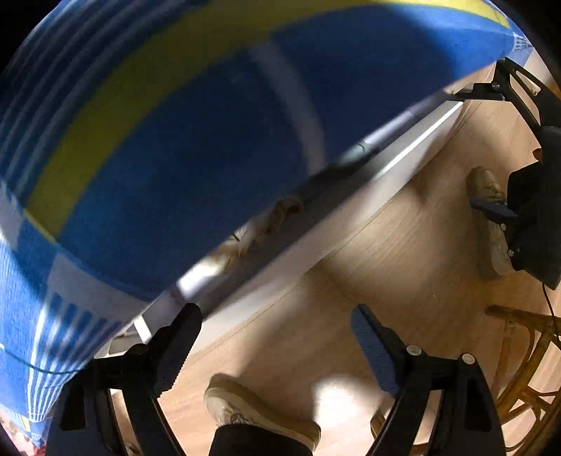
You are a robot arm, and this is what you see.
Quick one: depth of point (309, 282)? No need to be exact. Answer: about 15 inches
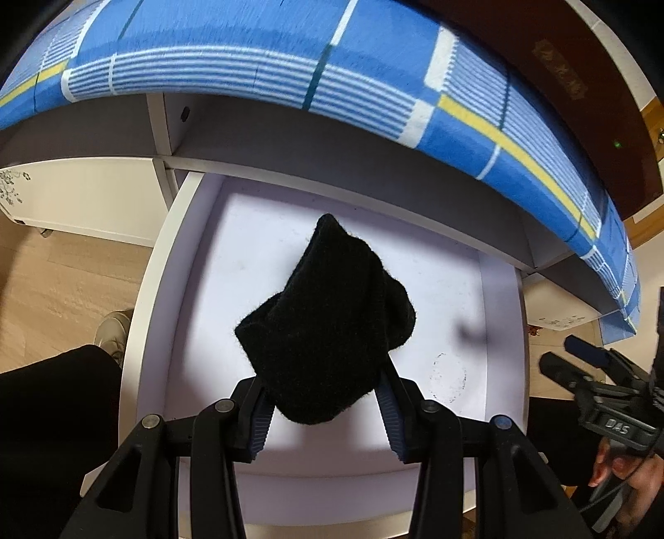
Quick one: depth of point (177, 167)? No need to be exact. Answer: about 7 inches
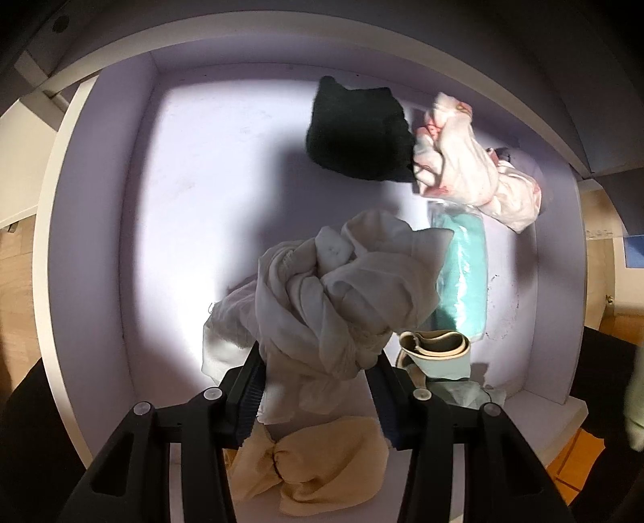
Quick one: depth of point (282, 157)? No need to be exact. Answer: about 8 inches
